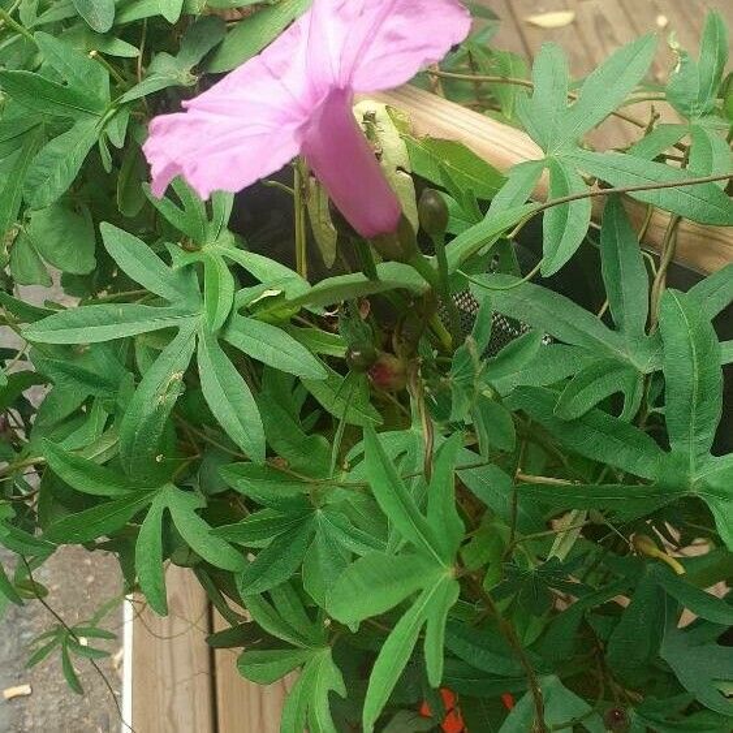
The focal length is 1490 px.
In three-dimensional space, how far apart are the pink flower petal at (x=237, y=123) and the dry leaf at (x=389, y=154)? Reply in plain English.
My estimate is 9.7cm.
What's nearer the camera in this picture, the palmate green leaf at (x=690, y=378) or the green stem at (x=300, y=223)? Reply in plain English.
Closer: the palmate green leaf
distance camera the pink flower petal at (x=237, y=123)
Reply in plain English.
Close to 34.0cm.
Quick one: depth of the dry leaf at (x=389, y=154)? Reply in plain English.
Estimated at 43.0cm.
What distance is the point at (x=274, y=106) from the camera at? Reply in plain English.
The camera is 34.2cm from the point at (x=274, y=106).
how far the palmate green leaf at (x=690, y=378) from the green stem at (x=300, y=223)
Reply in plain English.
They're about 13.5cm apart.
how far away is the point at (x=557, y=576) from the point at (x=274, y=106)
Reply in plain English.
~15.4cm
